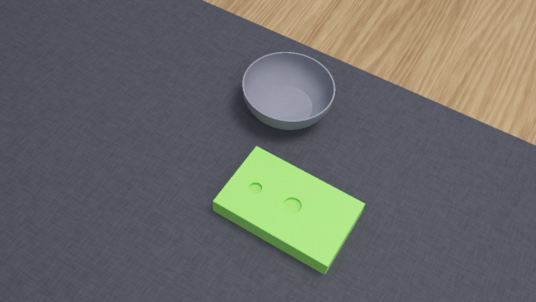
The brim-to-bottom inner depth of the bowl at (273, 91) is 3.2 cm.
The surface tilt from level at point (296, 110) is 0 degrees.
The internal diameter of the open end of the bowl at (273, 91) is 9.3 cm.
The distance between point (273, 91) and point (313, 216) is 16.6 cm.
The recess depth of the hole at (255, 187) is 0.4 cm.
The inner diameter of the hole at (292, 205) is 1.7 cm.
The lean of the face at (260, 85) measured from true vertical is 48 degrees.
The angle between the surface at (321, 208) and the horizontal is 0 degrees.
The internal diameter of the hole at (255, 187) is 1.2 cm.
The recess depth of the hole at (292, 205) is 0.4 cm.
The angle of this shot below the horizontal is 54 degrees.
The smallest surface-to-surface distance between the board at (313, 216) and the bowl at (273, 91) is 2.8 cm.
